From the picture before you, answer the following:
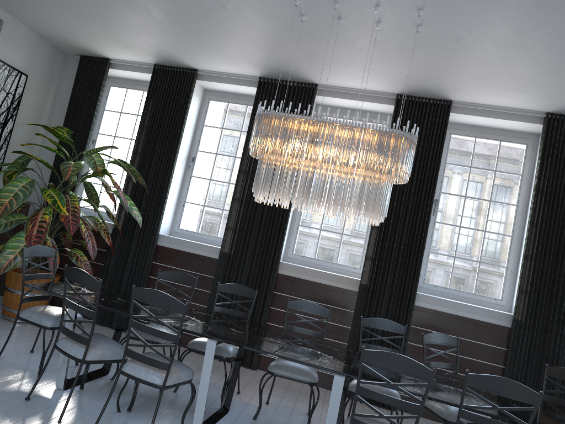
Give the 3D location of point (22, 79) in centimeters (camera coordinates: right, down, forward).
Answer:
(-317, -138, 596)

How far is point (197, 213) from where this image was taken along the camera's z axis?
628 centimetres

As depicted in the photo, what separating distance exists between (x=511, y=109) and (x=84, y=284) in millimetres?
4447

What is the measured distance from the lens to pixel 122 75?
22.1 feet

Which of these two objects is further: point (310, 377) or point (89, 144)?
point (89, 144)

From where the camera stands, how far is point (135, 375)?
310cm

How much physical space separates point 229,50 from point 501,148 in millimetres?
3221

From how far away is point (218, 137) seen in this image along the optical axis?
6383 millimetres

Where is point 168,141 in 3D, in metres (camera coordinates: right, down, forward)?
(-1.41, -0.63, 6.05)

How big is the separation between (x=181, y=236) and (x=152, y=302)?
10.5 feet

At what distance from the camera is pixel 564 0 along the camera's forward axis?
3148 millimetres

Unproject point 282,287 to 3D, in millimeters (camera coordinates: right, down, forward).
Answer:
(3, 1068, 5502)

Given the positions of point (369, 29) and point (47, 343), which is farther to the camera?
point (47, 343)

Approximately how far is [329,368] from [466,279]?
9.41 ft

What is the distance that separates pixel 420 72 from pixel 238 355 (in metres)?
3.11

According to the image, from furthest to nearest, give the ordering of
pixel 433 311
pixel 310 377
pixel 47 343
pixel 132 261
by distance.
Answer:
pixel 132 261 > pixel 433 311 > pixel 47 343 > pixel 310 377

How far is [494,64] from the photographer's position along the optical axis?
4233 millimetres

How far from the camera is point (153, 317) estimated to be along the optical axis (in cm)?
308

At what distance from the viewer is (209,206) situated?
623cm

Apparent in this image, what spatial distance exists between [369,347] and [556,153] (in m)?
2.77

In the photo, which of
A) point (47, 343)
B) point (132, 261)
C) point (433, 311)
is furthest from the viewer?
point (132, 261)

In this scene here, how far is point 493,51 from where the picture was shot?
4.01m

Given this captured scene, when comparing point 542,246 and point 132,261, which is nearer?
point 542,246
